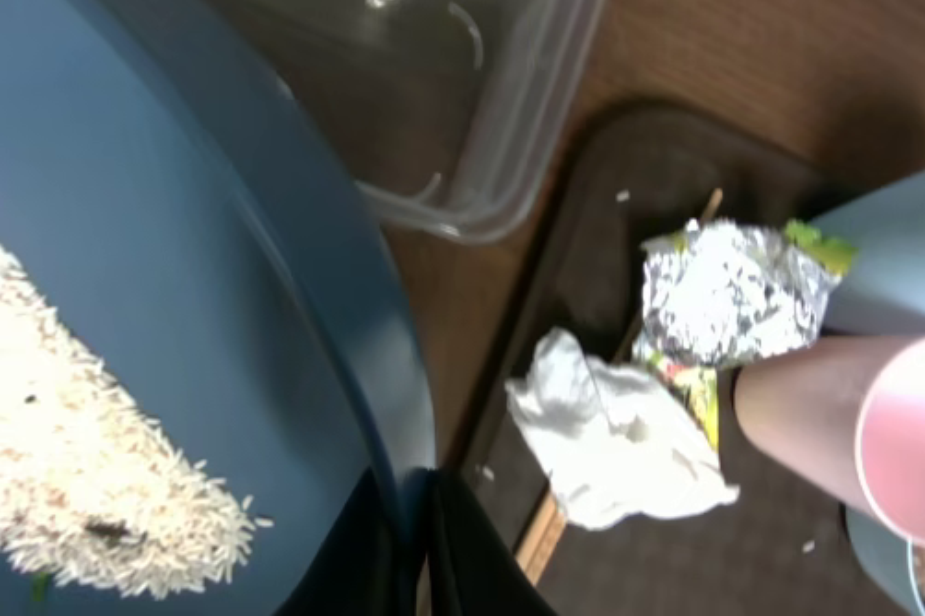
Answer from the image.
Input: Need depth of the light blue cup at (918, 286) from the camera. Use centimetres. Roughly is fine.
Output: 22
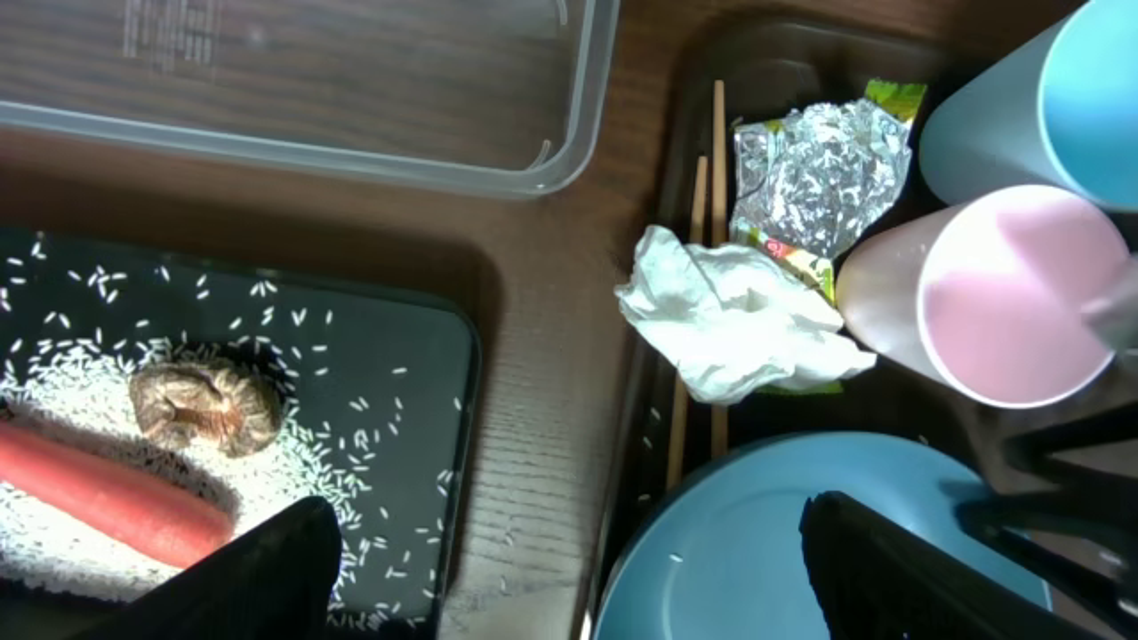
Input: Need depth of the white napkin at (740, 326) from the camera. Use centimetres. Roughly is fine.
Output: 24
